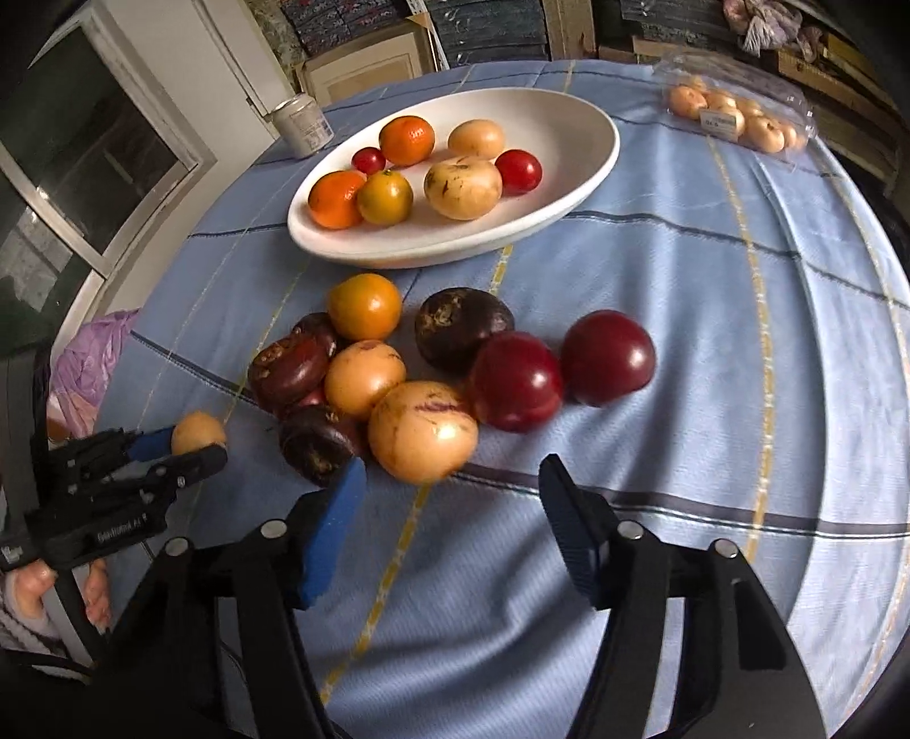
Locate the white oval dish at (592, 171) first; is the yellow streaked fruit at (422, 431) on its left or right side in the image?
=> left
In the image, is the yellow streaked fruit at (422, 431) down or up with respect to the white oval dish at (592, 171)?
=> down
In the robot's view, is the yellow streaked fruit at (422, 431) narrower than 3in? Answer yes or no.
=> yes
